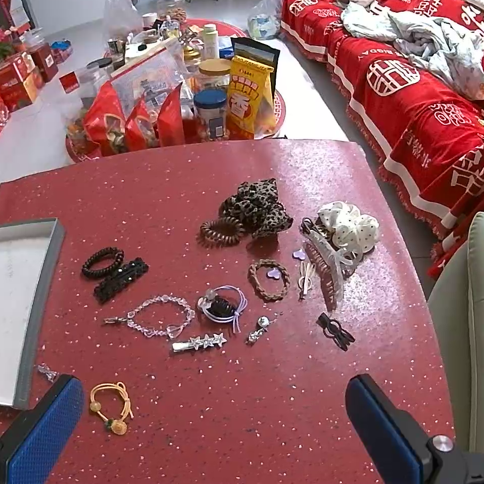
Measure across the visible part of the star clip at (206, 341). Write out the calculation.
Physical size ≈ 6.5 cm
Edge pixels: (171, 346), (226, 339)
Size in pixels = √((226 − 171)² + (346 − 339)²) = 55 px
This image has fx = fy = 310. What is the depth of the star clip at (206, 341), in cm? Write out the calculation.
Depth = focal length × physical size / size in pixels = 310 × 6.5 / 55 = 36.6 cm
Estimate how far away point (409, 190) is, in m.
0.987
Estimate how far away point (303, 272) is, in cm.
40.3
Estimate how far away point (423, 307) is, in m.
0.367
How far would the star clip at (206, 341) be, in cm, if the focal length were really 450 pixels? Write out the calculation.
Depth = focal length × physical size / size in pixels = 450 × 6.5 / 55 = 53.2 cm
